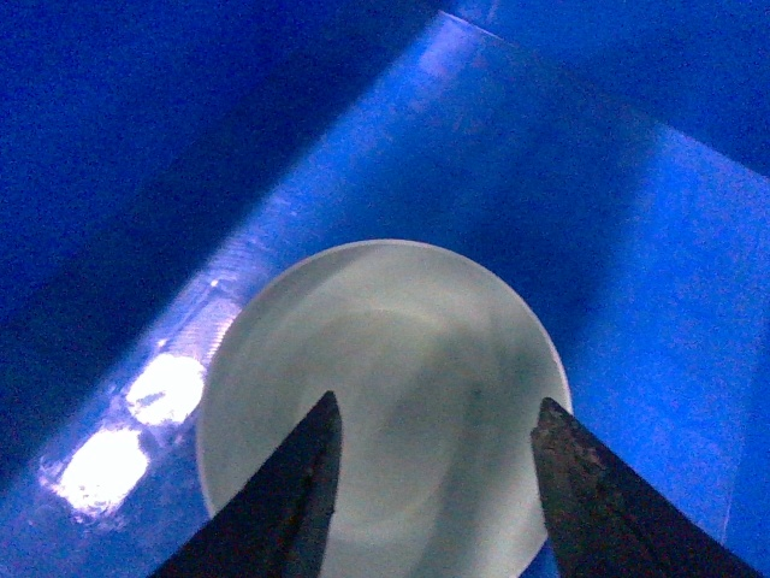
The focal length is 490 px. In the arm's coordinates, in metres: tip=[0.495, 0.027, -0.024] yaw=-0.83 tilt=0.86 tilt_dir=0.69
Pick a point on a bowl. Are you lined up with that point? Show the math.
Bowl: at (374, 399)
Going straight down, the gripper lands at: (406, 436)
Error right in the image ≈ -0.013 m
Error up in the image ≈ 0.014 m
Image right, in the arm's axes = (cos(yaw), sin(yaw)) = (cos(-0.83), sin(-0.83)) = (0.675, -0.738)
Image up, in the arm's axes = (-sin(yaw), cos(yaw)) = (0.738, 0.675)
Move = error right × image right + error up × image up = -0.013 × (0.675, -0.738) + 0.014 × (0.738, 0.675) = (0.002, 0.019) m
Goal = tip + move = (0.495, 0.027) + (0.002, 0.019) = (0.497, 0.046) m
Distance to move = √(0.002² + 0.019²) = 0.019 m
Lined up (within 0.02 m)? 0.019 < 0.02, so yes
